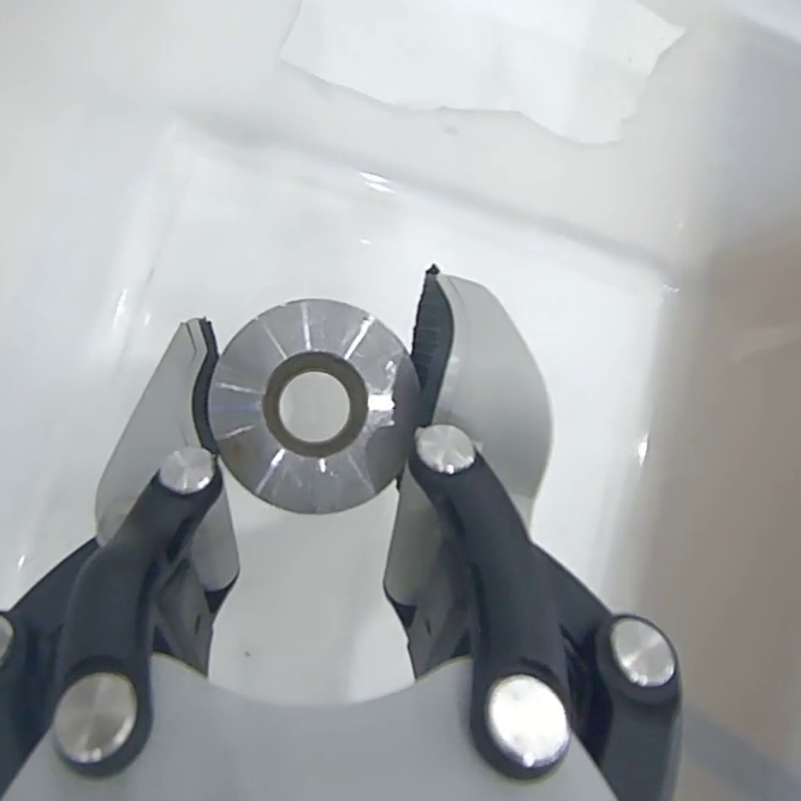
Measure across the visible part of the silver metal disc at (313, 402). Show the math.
Physical size: about 4.0 cm
Edge pixels: (282, 507), (343, 303)
Apparent size = sqrt((343 - 282)^2 + (507 - 303)^2) = 213 px
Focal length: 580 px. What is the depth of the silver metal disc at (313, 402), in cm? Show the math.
Depth = focal length * physical size / apparent size = 580 * 4.0 / 213 = 10.9 cm
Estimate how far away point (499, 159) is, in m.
0.158
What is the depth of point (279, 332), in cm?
11.1
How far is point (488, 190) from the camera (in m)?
0.176
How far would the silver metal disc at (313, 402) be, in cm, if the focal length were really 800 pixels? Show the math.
Depth = focal length * physical size / apparent size = 800 * 4.0 / 213 = 15.0 cm
